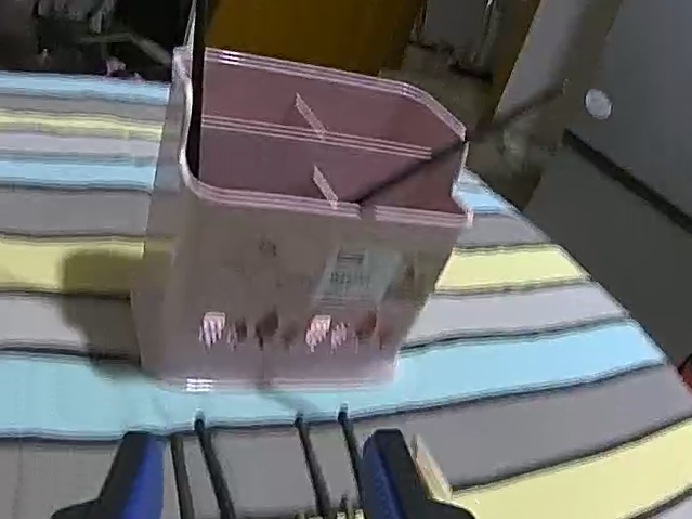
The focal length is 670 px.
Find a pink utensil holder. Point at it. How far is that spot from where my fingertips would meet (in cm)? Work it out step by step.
Where the fingertips would meet: at (257, 451), depth: about 13.1 cm
Pink utensil holder: at (264, 279), depth: about 30.2 cm
Ahead = object depth - fingertip depth = 30.2 - 13.1 = 17.1 cm
Right of the fingertips: about 0.3 cm
Down from the fingertips: about -3.4 cm
Total distance = sqrt(ahead^2 + right^2 + down^2) = sqrt(17.1^2 + 0.3^2 + (-3.4)^2) = 17.4 cm
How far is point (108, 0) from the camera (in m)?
1.646
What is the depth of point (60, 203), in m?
0.422
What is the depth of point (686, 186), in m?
1.077
